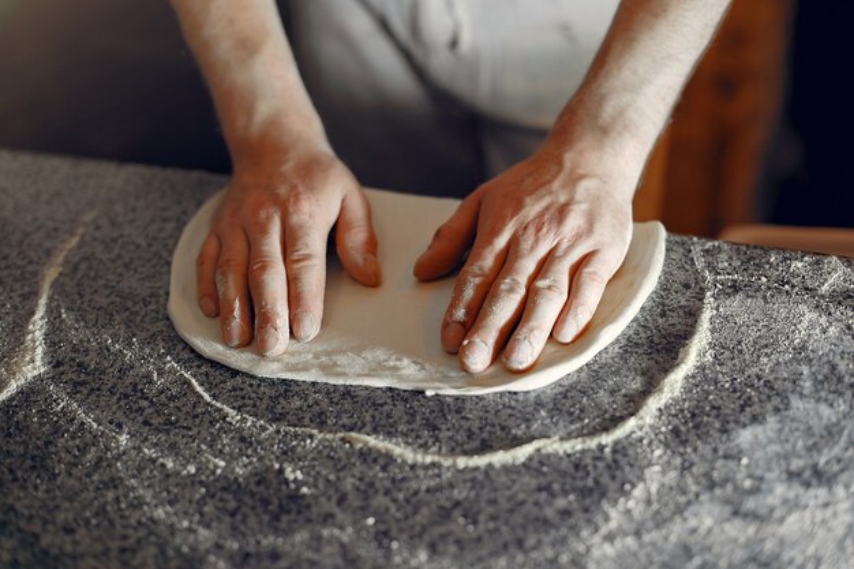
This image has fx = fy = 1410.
How long is it, the flattened dough at (403,313) in cm? Use a full sentence.
Answer:
The actual length of the flattened dough at (403,313) is close to 31.0 centimetres.
